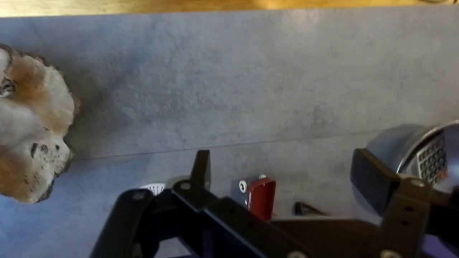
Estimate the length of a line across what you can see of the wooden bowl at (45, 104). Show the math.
True size ≈ 21.1 cm
Edge pixels: (39, 57), (39, 201)
Size in pixels = 201 − 57 = 144 px
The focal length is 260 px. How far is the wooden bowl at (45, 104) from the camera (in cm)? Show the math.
Depth = focal length × true size ÷ size in pixels = 260 × 21.1 ÷ 144 = 38.1 cm
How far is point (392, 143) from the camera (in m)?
0.509
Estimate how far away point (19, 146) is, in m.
0.403
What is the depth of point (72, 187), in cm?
45.6
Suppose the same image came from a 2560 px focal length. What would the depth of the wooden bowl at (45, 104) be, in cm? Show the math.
Depth = focal length × true size ÷ size in pixels = 2560 × 21.1 ÷ 144 = 375.1 cm
